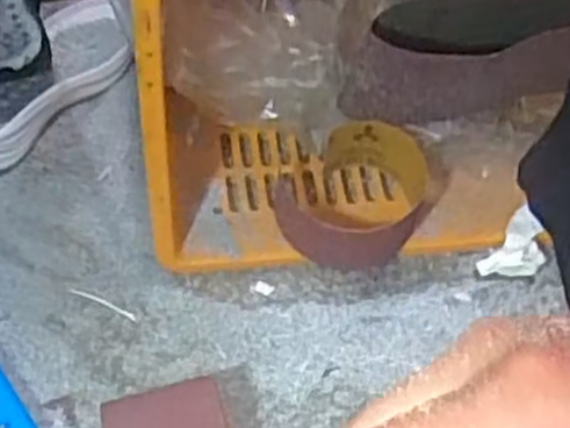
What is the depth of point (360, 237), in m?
0.802
